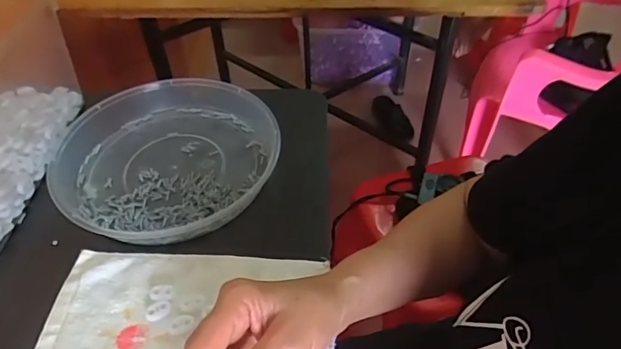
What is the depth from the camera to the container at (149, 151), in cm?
51.3
